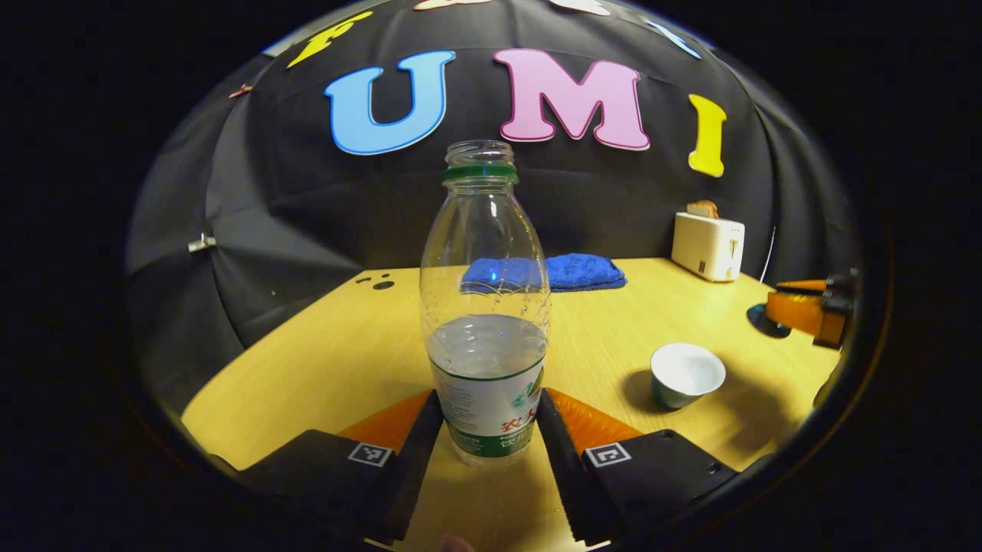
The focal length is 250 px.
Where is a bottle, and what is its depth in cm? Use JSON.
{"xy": [482, 267], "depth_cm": 8.9}
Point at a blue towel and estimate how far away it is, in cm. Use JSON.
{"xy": [581, 273], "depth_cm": 47.4}
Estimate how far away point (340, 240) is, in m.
0.56
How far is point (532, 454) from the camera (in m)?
0.14
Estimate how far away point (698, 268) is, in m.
0.45
